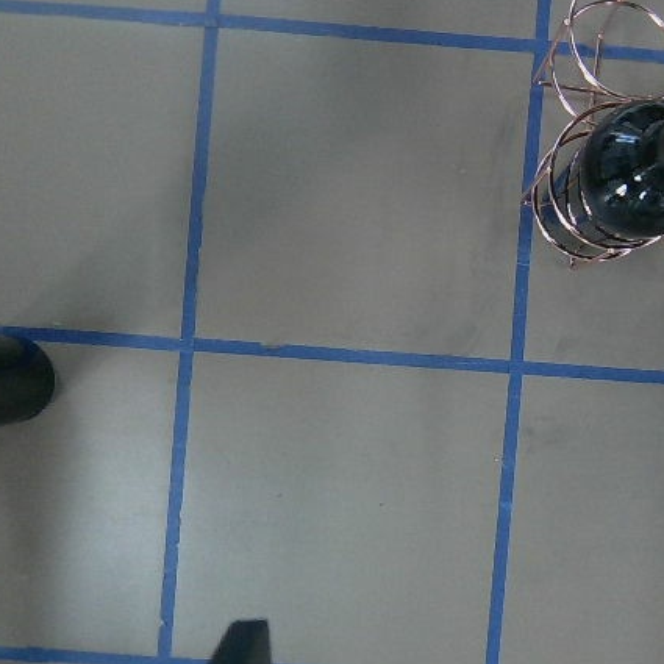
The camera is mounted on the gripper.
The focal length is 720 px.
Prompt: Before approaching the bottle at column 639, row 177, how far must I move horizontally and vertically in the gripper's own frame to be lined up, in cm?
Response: 8.9 right / 13.2 up

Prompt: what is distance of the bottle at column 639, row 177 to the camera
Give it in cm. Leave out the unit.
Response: 35.7

